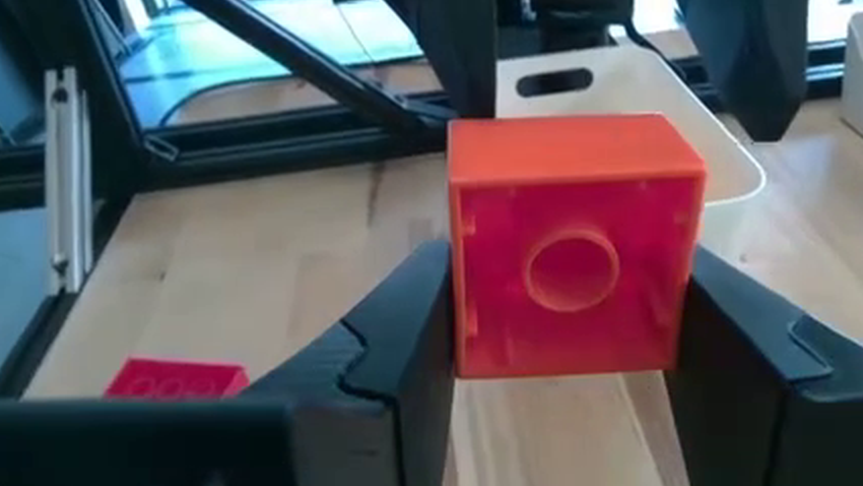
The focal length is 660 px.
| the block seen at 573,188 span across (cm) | 3.1 |
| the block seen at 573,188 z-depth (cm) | 8.2 |
